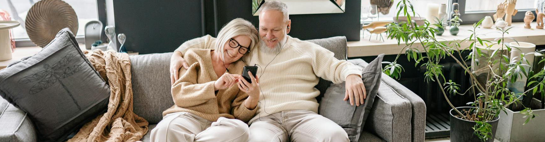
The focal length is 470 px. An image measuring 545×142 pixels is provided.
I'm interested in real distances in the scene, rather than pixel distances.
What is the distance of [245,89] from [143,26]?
3.42ft

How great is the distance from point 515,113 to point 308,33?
4.28ft

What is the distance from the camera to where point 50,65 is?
2.09 meters

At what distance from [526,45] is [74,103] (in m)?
2.53

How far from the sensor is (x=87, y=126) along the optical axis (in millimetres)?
2156

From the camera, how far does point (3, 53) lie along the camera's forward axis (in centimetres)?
258

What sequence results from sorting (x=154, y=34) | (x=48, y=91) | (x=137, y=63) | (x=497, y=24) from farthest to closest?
(x=497, y=24) > (x=154, y=34) > (x=137, y=63) > (x=48, y=91)

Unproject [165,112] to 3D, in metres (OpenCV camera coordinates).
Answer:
(-0.50, 0.19, 2.20)

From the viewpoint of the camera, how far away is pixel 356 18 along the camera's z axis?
10.0 feet

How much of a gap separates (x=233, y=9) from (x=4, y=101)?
1.32 metres

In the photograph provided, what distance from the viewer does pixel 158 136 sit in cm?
189

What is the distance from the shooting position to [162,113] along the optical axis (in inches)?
87.0

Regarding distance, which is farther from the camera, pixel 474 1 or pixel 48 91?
pixel 474 1

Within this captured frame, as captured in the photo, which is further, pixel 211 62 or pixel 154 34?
pixel 154 34

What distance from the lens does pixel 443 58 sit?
3.35 meters

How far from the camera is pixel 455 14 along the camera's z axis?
3.39 metres

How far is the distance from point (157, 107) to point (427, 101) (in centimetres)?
187

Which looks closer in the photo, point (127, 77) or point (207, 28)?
point (127, 77)

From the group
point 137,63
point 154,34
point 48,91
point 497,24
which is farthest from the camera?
point 497,24

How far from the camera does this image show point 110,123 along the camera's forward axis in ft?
7.14

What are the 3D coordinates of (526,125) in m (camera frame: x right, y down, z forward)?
(1.50, 0.32, 2.80)

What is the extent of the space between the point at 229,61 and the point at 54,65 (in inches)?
30.4

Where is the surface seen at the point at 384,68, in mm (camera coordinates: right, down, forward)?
(597, -13, 2514)
